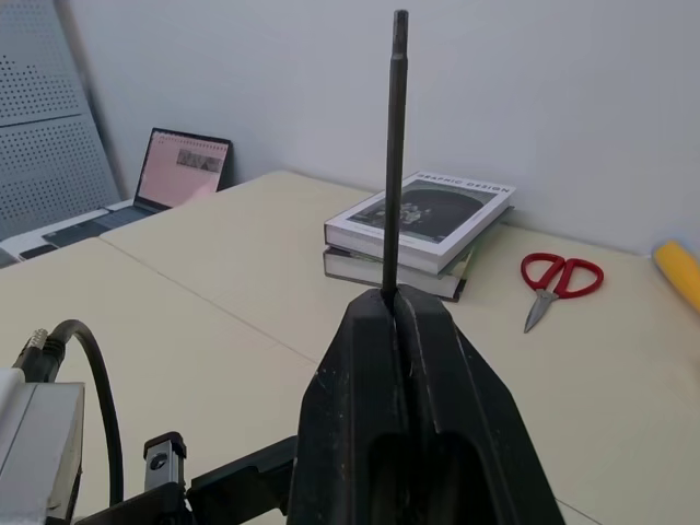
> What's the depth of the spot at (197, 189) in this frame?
102.9cm
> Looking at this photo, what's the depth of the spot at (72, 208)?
132.5cm
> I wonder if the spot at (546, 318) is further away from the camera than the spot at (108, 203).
no
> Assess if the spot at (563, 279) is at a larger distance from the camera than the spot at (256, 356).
yes
